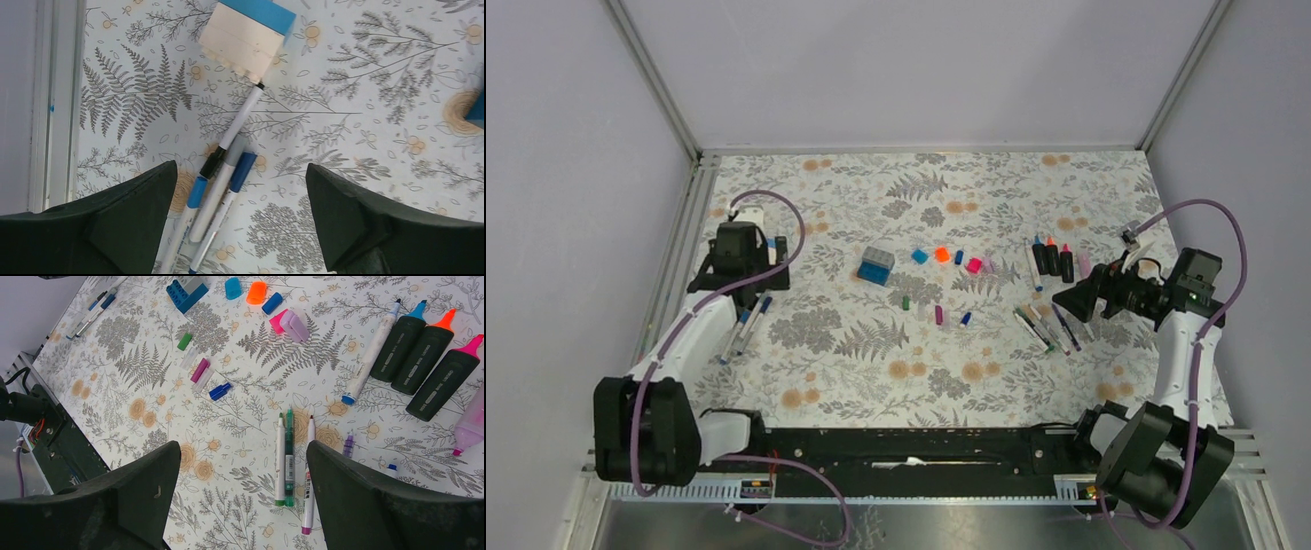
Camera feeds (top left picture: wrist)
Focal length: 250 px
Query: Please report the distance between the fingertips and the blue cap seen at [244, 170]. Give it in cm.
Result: About 8.5 cm straight-line.
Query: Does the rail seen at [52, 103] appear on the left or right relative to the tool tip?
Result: Pretty sure it's left.
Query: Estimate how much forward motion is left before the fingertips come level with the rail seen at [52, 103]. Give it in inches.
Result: The rail seen at [52, 103]: 4.8 in.
